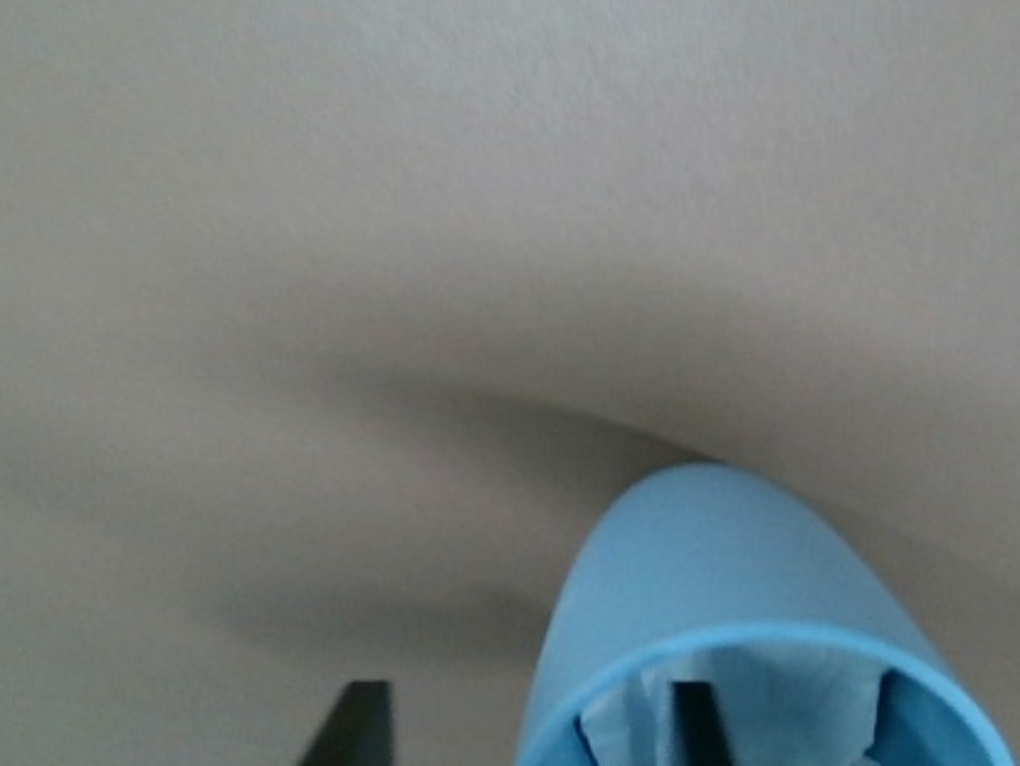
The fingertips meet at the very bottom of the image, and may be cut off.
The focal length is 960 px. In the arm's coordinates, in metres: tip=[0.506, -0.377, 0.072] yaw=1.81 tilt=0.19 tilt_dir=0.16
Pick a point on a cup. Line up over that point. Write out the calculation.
Cup: at (742, 557)
Spot straight below the gripper: (528, 733)
Offset right in the image: about 0.037 m
Offset up in the image: about 0.029 m
Image right, in the arm's axes = (cos(yaw), sin(yaw)) = (cos(1.81), sin(1.81)) = (-0.237, 0.972)
Image up, in the arm's axes = (-sin(yaw), cos(yaw)) = (-0.972, -0.237)
Move = offset right * image right + offset up * image up = 0.037 * (-0.237, 0.972) + 0.029 * (-0.972, -0.237) = (-0.037, 0.029) m
Target = tip + move = (0.506, -0.377) + (-0.037, 0.029) = (0.469, -0.348) m
Length of the move = sqrt((-0.037)^2 + 0.029^2) = 0.047 m
Already lined up (within 0.02 m)? 0.047 >= 0.02, so no
